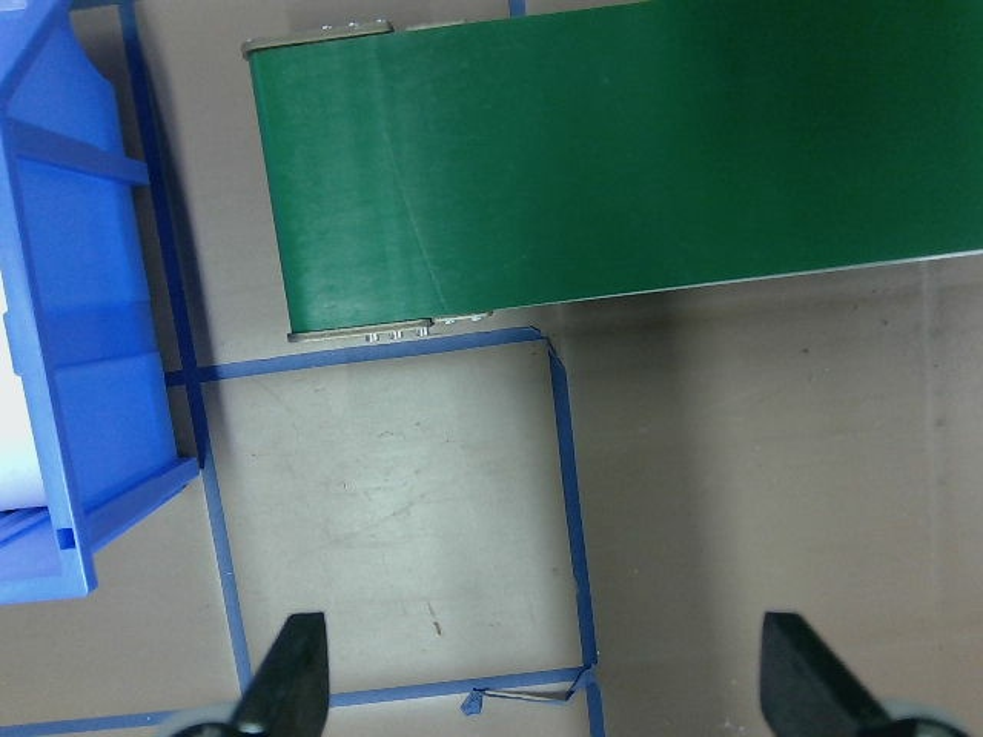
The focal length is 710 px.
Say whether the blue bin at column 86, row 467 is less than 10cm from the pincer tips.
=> nope
